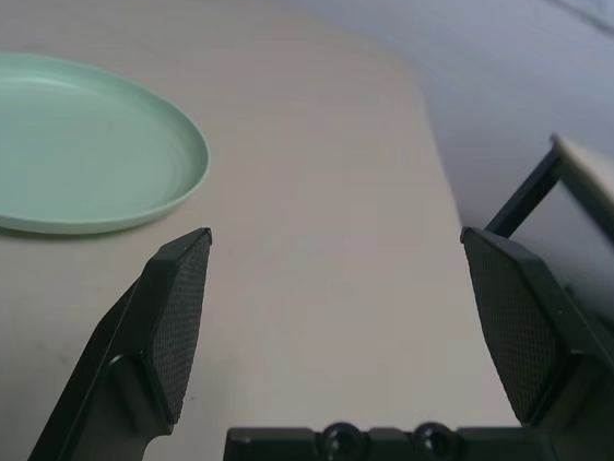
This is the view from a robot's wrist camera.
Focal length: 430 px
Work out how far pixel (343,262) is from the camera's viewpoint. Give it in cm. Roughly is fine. 32 centimetres
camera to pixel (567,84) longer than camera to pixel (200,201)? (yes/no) Yes
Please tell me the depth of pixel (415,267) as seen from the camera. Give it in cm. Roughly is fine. 35 centimetres
